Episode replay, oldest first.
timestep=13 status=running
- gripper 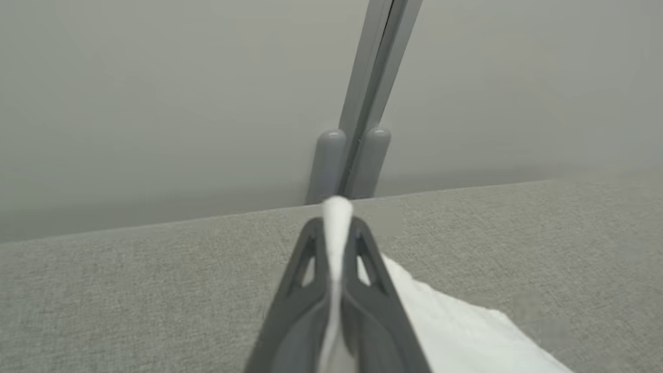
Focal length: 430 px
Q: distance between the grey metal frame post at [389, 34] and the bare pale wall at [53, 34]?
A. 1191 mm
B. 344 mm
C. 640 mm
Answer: B
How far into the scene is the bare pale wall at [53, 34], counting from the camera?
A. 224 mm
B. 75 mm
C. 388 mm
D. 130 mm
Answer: C
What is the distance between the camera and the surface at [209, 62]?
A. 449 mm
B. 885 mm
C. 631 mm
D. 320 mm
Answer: A
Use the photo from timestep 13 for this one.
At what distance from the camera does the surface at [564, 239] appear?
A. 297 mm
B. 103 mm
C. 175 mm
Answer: A
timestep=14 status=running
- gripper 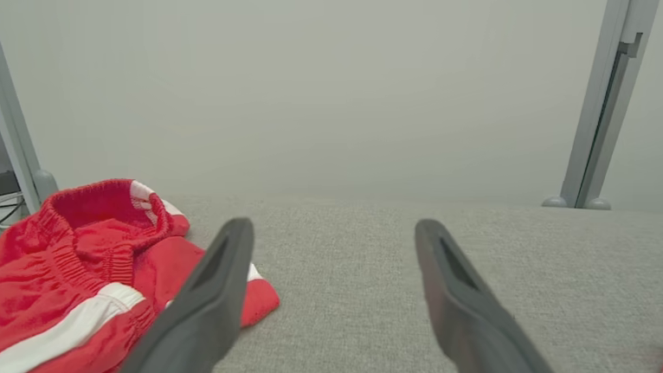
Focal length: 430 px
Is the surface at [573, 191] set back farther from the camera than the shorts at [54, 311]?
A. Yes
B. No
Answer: A
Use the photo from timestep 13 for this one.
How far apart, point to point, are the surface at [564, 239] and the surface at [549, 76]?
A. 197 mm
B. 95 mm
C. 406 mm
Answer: C
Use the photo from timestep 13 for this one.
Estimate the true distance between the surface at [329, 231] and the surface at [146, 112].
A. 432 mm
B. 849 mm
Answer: A
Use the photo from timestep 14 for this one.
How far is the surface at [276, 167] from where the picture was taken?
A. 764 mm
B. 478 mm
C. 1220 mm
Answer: A
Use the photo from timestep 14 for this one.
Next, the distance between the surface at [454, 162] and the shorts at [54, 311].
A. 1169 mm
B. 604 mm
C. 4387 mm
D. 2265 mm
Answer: B
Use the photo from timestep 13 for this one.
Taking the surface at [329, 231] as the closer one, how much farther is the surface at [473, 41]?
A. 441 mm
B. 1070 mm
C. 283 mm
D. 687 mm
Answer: A
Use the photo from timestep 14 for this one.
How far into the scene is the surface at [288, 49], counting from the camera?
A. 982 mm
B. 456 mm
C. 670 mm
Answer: C
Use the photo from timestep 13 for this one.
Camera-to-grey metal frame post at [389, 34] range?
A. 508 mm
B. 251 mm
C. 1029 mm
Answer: A
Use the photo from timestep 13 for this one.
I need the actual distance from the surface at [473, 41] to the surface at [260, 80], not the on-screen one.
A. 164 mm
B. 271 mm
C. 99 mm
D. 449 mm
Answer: B
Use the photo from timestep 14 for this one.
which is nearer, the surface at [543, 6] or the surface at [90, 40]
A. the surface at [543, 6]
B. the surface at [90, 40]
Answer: A
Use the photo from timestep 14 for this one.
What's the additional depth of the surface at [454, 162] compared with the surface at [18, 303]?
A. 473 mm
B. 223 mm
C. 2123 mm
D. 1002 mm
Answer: A
